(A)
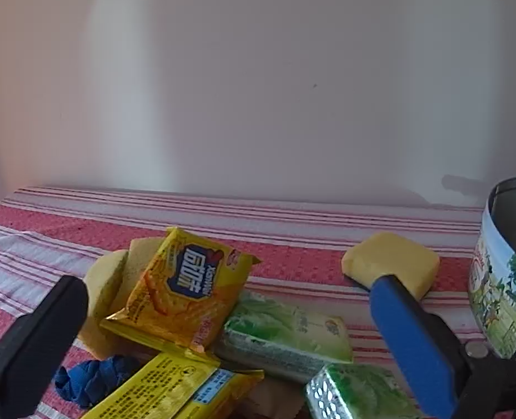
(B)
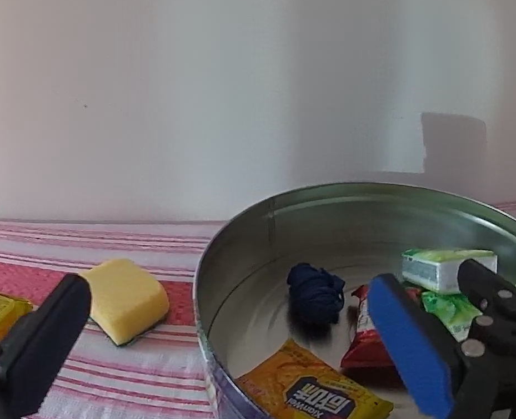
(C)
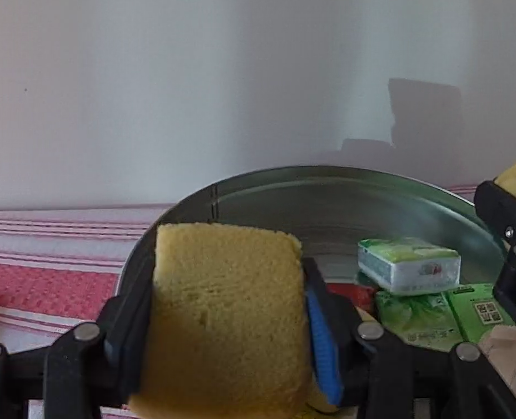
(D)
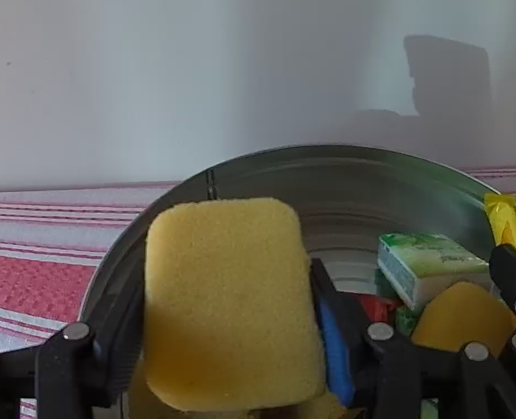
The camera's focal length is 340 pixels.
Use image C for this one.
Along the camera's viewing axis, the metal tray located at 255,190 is 26 centimetres out.
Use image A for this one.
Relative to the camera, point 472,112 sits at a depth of 28 centimetres.
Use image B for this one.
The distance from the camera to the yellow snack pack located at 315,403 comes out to 15 centimetres.
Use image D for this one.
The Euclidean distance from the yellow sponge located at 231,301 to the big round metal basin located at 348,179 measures 11 centimetres.
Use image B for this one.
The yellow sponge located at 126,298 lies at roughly 21 centimetres from the camera.
